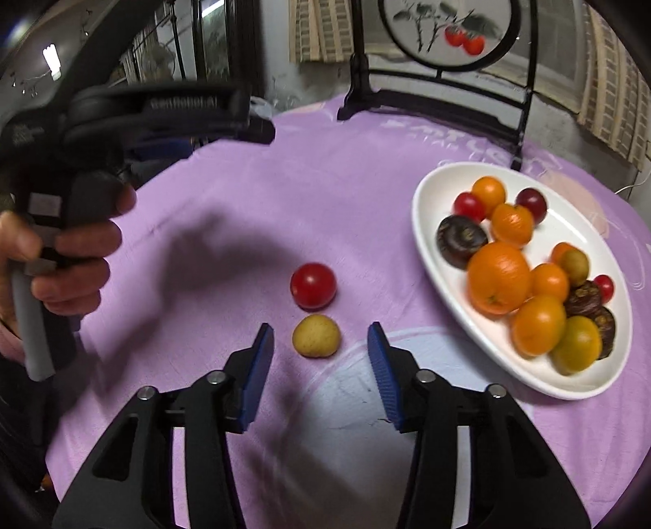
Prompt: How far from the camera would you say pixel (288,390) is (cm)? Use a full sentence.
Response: Pixel (288,390) is at a depth of 12.8 cm.

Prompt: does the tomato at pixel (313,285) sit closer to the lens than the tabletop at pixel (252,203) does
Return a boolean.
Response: true

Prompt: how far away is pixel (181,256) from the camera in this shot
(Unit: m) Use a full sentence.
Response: The distance from the camera to pixel (181,256) is 0.203 m.

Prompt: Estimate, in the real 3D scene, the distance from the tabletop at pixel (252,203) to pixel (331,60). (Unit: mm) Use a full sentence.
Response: The actual distance between the tabletop at pixel (252,203) and pixel (331,60) is close to 1031 mm.

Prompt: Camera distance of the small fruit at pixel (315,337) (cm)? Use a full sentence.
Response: The z-distance from the camera to the small fruit at pixel (315,337) is 13.0 cm.

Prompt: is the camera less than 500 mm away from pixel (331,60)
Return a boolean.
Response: false

